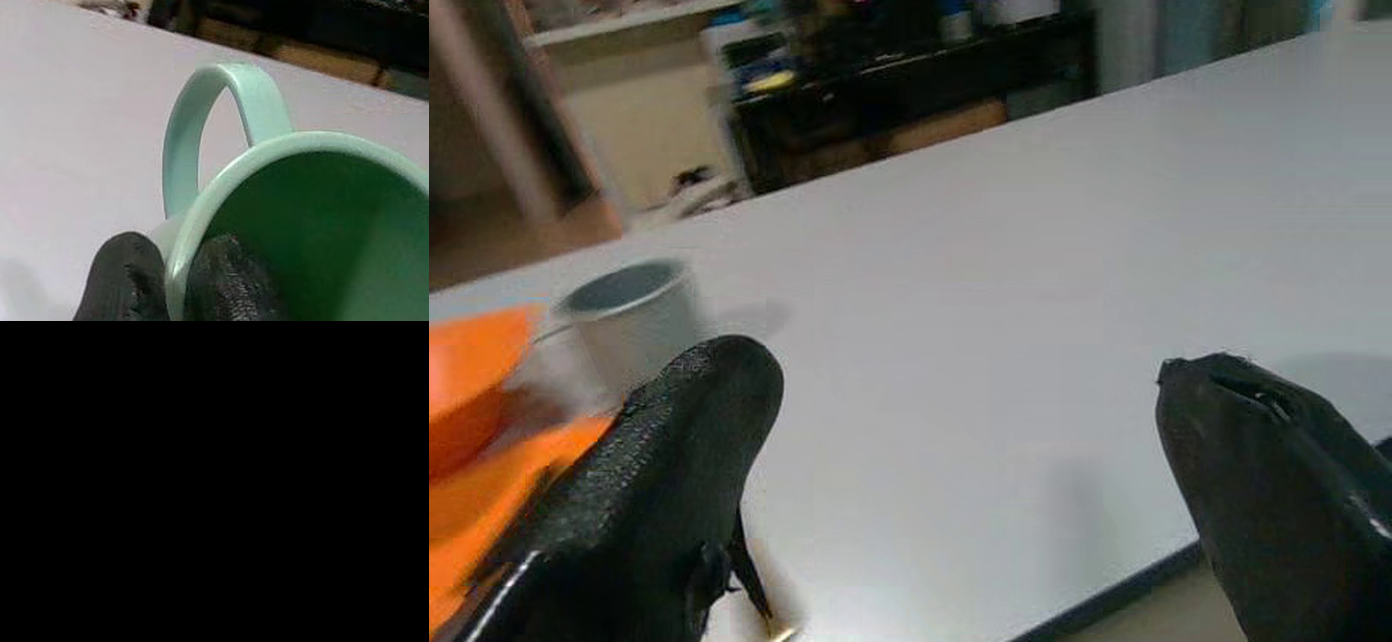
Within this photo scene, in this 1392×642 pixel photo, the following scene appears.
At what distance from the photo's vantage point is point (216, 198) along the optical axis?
0.309ft

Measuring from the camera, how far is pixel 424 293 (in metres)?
0.117

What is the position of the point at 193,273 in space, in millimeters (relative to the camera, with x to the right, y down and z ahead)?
(-3, 17, 82)

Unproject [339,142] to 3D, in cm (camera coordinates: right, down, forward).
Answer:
(2.2, -0.3, 10.3)

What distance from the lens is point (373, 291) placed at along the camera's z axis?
0.422ft

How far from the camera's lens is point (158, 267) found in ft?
0.268

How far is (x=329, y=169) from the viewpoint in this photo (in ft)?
0.361

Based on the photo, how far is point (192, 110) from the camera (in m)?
0.140

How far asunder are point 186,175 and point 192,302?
0.081m

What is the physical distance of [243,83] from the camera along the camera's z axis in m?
0.114

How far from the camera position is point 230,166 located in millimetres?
98

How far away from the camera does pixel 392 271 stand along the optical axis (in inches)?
4.83

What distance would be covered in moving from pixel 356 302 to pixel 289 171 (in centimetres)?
4.3

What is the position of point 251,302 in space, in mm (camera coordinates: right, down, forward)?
(5, 19, 69)
